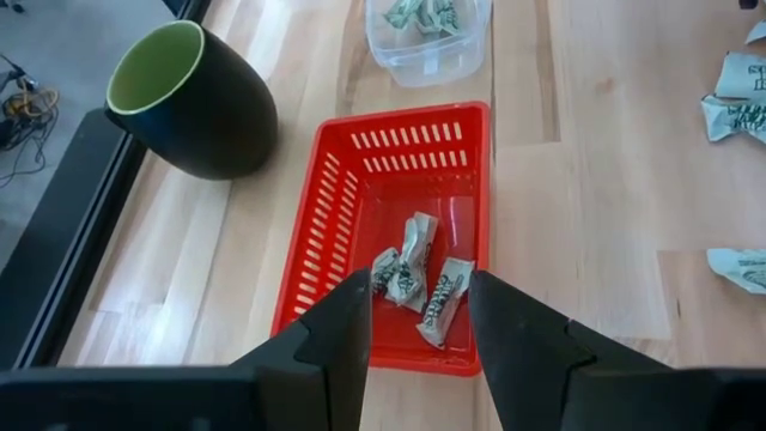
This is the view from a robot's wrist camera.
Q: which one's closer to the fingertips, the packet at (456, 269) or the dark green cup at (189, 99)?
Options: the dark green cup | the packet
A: the packet
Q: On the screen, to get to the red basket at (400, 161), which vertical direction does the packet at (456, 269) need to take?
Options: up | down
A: up
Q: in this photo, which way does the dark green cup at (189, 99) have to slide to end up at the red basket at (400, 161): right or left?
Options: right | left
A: right
